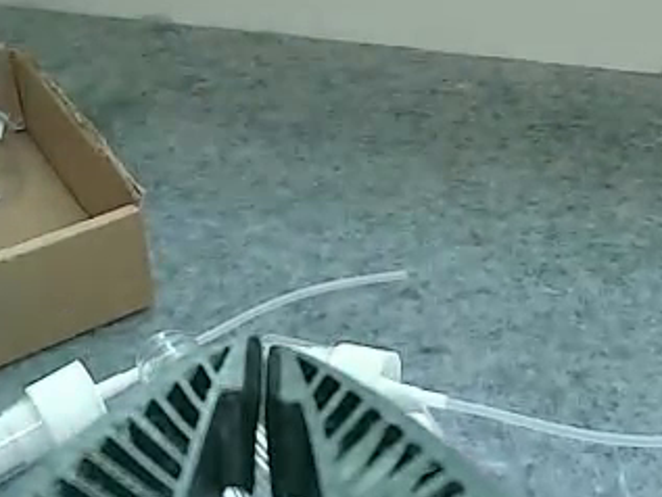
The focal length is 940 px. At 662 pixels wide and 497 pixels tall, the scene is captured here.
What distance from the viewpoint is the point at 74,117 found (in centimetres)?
34.8

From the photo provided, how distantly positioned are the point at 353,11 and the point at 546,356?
240 millimetres

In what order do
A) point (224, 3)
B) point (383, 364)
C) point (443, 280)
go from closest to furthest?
point (383, 364), point (443, 280), point (224, 3)

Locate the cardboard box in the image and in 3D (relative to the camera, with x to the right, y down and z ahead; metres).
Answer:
(51, 209), at (-0.109, -0.015, 0.366)

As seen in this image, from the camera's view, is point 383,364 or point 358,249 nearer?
point 383,364

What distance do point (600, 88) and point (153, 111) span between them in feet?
0.677

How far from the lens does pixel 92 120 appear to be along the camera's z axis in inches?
16.76

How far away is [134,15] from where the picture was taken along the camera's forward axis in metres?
0.515

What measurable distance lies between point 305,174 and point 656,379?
0.161 metres

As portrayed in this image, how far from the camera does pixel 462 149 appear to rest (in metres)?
0.394

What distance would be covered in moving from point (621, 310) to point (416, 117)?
0.142 metres

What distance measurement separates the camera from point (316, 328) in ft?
1.018

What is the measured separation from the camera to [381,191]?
37.2 centimetres

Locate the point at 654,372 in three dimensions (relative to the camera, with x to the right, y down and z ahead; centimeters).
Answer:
(9.8, 3.8, 29.0)

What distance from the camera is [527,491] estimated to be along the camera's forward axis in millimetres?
258

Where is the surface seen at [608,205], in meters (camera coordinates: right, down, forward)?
(0.106, -0.016, 0.359)

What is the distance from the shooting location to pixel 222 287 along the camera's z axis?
1.079ft

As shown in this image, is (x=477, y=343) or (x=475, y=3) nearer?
(x=477, y=343)
